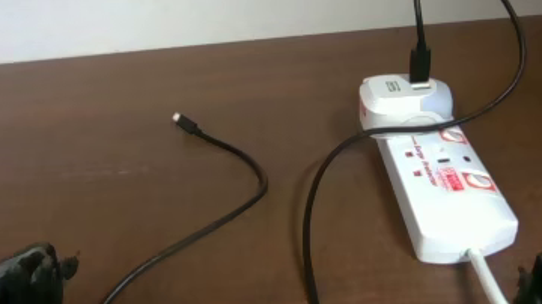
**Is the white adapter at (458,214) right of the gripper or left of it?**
Right

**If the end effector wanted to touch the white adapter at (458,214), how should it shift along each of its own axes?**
9.8 cm to the right, then 12.4 cm down, then 17.3 cm forward

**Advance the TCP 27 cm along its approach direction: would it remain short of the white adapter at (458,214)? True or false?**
False

